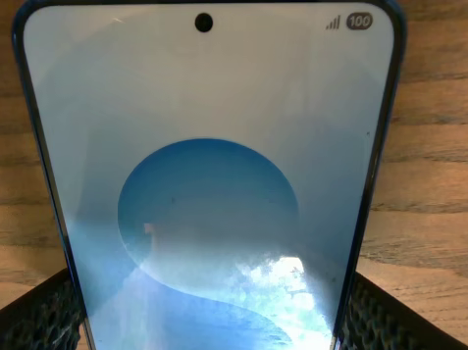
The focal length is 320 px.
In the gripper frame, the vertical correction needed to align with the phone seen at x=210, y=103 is 5.7 cm up.
